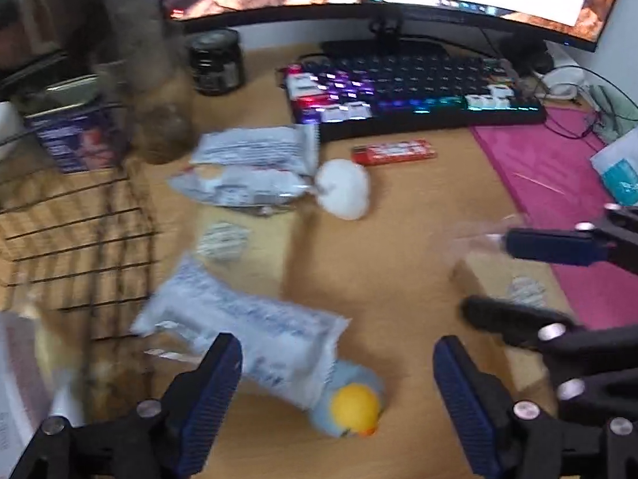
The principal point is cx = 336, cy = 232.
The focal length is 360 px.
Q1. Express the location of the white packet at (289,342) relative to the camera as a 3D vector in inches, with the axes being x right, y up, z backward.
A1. -1.0, -2.2, -7.3

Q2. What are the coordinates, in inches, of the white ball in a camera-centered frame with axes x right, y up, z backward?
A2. 0.2, 1.7, -10.2

